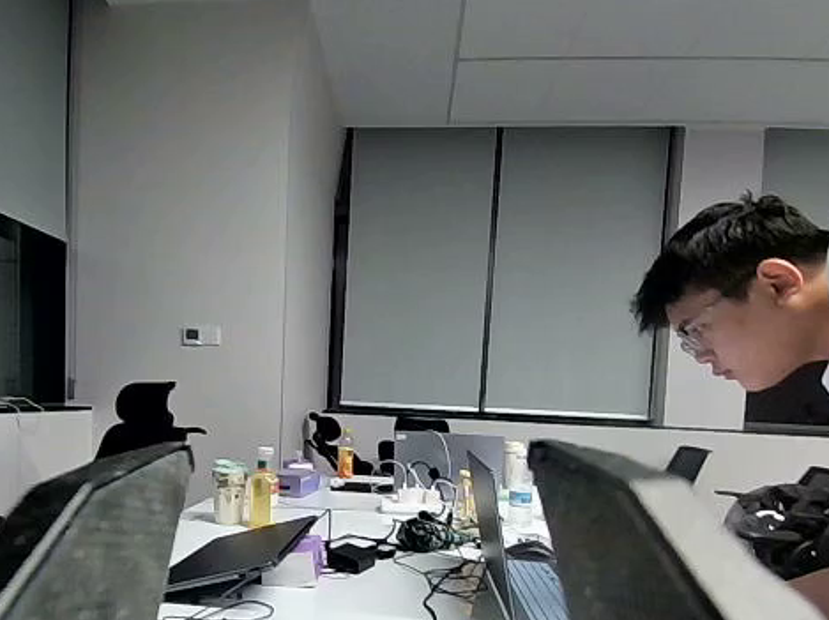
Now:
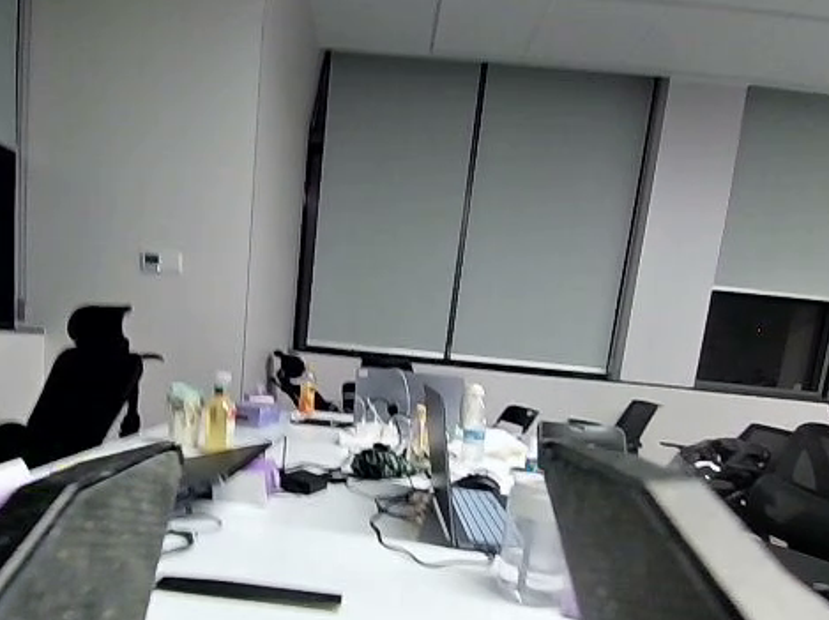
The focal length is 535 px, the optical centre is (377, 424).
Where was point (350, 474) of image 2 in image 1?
[397, 545]
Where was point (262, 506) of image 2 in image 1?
[311, 589]
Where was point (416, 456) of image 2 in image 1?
[462, 523]
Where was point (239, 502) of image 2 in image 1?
[289, 587]
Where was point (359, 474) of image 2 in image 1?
[406, 546]
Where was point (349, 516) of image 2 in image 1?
[400, 597]
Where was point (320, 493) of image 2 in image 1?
[369, 571]
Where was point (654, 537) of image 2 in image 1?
on the gripper
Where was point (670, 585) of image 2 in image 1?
on the gripper
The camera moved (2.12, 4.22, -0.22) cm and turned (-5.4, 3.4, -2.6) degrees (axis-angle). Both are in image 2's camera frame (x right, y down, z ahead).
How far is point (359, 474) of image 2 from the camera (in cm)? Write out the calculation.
In image 1: (406, 546)
Lens distortion: small
Corrected for the turn = (406, 546) rotated by (5.4, -3.4, 2.6) degrees = (370, 494)
Shift in y = 494 - 474 = 20 px
Pixels from centre = 494 - 424 = 70 px
Depth = (focal length * move down - pixels from centre * move ahead) / shift = (535 * 4.22 - 70 * (-0.22)) / 20 = (2257.7 - (-15.4)) / 20 = 2273.1 / 20 = 113.7 cm
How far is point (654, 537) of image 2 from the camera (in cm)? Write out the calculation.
In image 1: it moves with the camera, so can't triangulate
Depth by eye ≈ 6.7 cm
